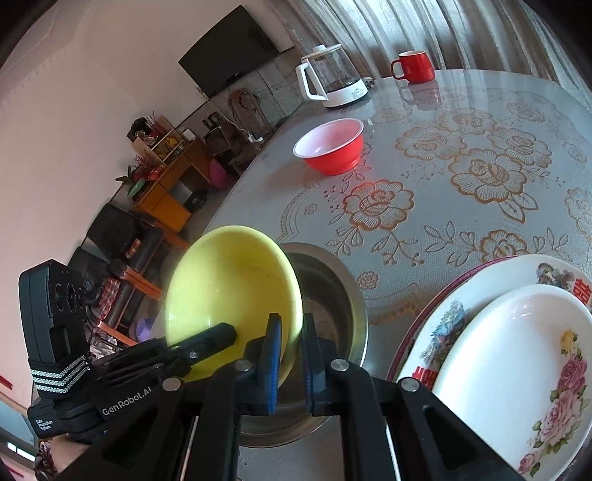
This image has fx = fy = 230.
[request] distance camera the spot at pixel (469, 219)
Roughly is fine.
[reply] 184 mm.
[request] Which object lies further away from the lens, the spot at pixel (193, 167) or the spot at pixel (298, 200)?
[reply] The spot at pixel (193, 167).
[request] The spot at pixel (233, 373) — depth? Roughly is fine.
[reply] 70 mm.
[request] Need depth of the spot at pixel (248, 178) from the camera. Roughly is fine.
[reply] 501 mm.
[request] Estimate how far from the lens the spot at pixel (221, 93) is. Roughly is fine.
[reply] 1939 mm.
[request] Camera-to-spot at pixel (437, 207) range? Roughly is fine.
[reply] 213 mm.
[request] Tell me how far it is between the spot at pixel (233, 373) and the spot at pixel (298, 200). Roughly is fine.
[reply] 297 mm.
